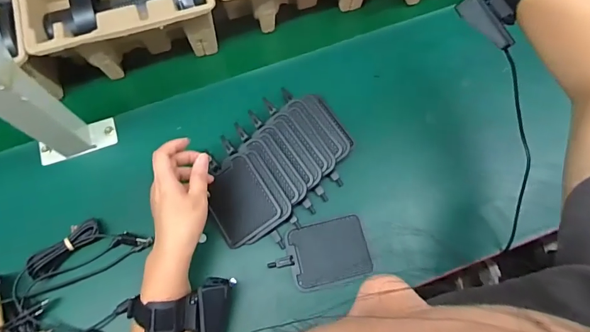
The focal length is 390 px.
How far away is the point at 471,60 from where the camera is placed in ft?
1.773

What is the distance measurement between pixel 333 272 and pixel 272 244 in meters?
0.080

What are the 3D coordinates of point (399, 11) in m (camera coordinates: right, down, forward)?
(0.158, -0.235, 0.599)

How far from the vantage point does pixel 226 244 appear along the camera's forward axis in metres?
0.482

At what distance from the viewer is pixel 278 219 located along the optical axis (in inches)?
18.76

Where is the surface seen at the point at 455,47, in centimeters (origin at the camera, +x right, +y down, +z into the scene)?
(22.3, -16.5, 54.8)

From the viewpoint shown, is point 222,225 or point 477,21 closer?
point 477,21

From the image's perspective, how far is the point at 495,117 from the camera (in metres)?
0.534

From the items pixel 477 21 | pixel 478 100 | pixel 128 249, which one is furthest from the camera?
pixel 478 100

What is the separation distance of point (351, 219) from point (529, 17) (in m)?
0.284

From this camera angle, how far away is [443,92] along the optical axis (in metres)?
0.563

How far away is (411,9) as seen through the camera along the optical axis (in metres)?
0.595

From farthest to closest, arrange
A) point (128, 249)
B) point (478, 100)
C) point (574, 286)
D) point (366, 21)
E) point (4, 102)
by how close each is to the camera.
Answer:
point (366, 21)
point (478, 100)
point (128, 249)
point (4, 102)
point (574, 286)

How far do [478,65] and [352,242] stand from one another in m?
0.297

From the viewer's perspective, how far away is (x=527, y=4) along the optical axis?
0.374 meters

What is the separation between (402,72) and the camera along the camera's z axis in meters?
0.572

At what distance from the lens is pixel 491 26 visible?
41.6 cm

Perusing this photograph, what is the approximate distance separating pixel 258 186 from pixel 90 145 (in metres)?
0.233

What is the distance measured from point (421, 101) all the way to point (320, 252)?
0.266 metres

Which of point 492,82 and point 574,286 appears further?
point 492,82

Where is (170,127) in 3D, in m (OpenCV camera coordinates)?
(-0.168, -0.052, 0.531)

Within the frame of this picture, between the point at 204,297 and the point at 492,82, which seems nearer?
the point at 204,297

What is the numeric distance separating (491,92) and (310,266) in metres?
0.337
